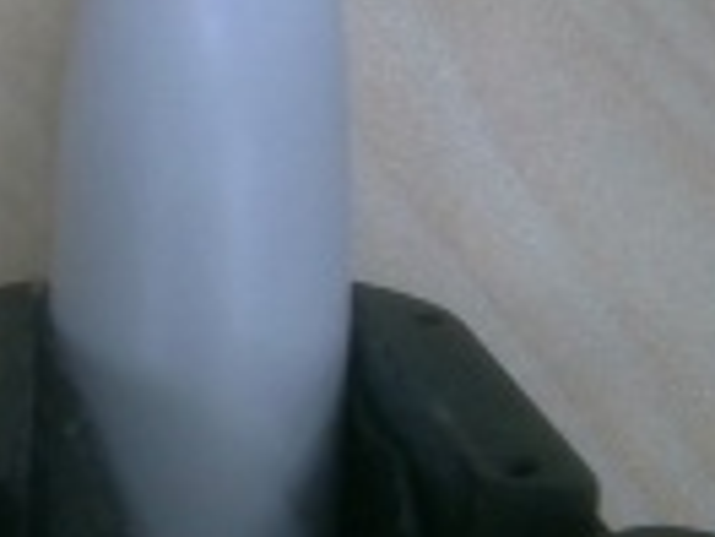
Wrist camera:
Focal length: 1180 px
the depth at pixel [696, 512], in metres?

0.128 metres.

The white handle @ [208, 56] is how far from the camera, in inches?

3.1 inches.

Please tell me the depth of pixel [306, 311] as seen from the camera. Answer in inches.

3.3 inches.

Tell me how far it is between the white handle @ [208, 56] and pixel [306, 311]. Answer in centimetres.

1.9 centimetres.

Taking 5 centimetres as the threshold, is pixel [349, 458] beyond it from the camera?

Yep.

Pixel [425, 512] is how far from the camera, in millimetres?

81 millimetres.

